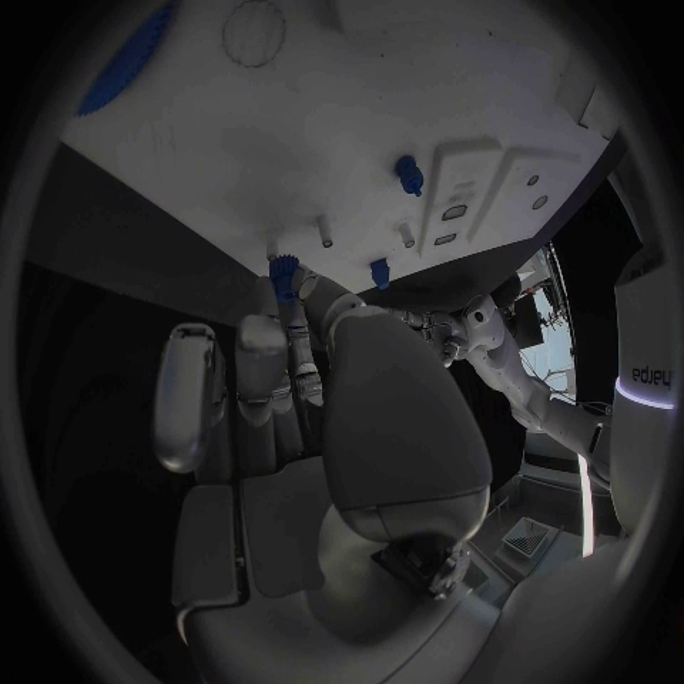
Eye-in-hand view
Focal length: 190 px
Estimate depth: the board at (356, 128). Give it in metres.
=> 0.076 m.
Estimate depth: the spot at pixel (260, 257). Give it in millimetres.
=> 148 mm.
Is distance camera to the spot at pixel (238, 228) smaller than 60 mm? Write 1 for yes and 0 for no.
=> 0
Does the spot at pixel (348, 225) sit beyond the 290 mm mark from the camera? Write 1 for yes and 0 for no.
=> 0
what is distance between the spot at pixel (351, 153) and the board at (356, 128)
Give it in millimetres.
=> 13 mm.
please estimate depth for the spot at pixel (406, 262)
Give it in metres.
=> 0.222 m.
